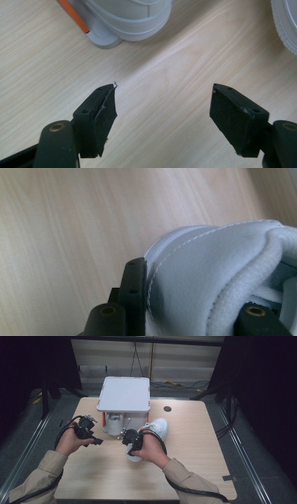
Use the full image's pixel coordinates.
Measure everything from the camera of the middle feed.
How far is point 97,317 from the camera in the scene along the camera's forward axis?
0.069 metres

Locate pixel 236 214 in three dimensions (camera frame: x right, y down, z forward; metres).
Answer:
(0.086, -0.036, 0.216)

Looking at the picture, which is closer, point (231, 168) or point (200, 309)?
point (200, 309)

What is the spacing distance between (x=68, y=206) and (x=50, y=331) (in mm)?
118

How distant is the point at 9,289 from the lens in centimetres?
20.1

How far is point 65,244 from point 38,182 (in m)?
0.065

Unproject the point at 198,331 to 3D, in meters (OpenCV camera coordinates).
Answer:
(0.017, 0.027, 0.074)

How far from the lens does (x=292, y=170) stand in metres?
0.221

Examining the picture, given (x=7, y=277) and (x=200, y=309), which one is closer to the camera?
(x=200, y=309)

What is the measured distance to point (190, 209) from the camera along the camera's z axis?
0.214 m

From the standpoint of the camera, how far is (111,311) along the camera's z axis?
0.243ft

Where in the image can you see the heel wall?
[197, 289]

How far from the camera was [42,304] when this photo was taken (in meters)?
0.200

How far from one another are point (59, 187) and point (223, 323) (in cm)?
19.7

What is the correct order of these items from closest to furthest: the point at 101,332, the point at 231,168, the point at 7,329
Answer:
the point at 101,332 < the point at 7,329 < the point at 231,168

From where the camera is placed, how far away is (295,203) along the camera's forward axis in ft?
0.720

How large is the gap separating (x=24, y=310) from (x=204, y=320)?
187 millimetres

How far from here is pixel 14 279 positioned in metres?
0.202
